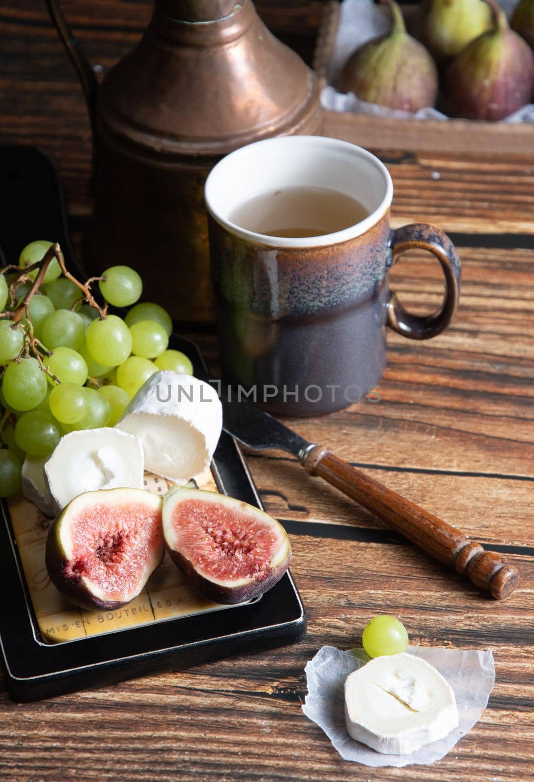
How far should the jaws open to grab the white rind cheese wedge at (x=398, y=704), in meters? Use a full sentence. From the image, the width of the white rind cheese wedge at (x=398, y=704) is estimated at 0.041 meters.
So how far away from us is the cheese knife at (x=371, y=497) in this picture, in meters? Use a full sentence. The camera's distance to the cheese knife at (x=371, y=497) comes out to 0.543 meters.
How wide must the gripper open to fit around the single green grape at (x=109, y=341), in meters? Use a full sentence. To fit around the single green grape at (x=109, y=341), the fingers should spread 0.019 meters.
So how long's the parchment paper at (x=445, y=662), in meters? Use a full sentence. The longest visible dimension of the parchment paper at (x=445, y=662) is 0.071 meters.
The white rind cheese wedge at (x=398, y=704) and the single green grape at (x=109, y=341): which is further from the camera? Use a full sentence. As for the white rind cheese wedge at (x=398, y=704) and the single green grape at (x=109, y=341), the farther away is the single green grape.
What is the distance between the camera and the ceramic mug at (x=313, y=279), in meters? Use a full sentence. The camera's distance to the ceramic mug at (x=313, y=279) comes out to 0.542 meters.
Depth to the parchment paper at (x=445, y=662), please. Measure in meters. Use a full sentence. The camera's distance to the parchment paper at (x=445, y=662) comes out to 0.496 meters.
